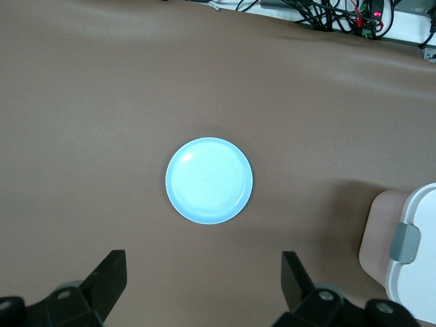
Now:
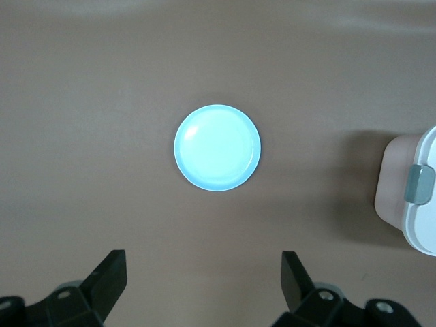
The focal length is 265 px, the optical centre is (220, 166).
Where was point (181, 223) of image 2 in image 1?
[163, 253]
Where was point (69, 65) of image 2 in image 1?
[73, 80]
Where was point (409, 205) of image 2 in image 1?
[394, 262]
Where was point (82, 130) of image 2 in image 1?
[75, 145]
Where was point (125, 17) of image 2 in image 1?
[136, 43]
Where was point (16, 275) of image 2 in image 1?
out of view
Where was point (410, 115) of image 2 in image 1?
[399, 171]
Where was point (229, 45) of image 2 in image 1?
[233, 83]
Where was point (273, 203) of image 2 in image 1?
[259, 242]
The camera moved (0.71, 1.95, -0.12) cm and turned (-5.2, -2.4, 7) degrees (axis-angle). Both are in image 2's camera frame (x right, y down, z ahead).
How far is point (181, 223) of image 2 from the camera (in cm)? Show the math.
Same point in image 1: (163, 253)
Lens distortion: small
Without the rotation = (163, 253) rotated by (5.2, 2.4, -7) degrees = (185, 232)
Parallax in y = 232 − 223 = 9 px, too small to triangulate
Depth ≈ 59.9 cm
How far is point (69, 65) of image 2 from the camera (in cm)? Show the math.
Same point in image 1: (73, 80)
Lens distortion: small
Without the rotation = (73, 80) rotated by (5.2, 2.4, -7) degrees = (72, 73)
Parallax in y = 73 − 65 = 8 px, too small to triangulate
Depth ≈ 56.8 cm
